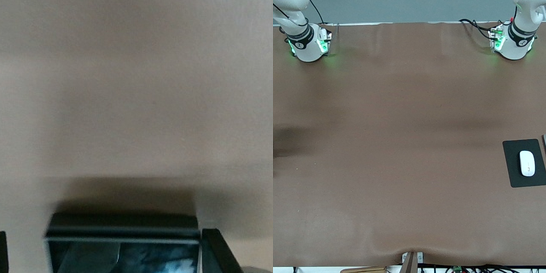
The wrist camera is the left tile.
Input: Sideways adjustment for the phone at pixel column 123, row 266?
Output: Right 0.009 m
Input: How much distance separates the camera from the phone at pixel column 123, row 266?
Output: ~0.154 m
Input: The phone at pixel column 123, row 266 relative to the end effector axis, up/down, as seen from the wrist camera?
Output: Down 0.010 m
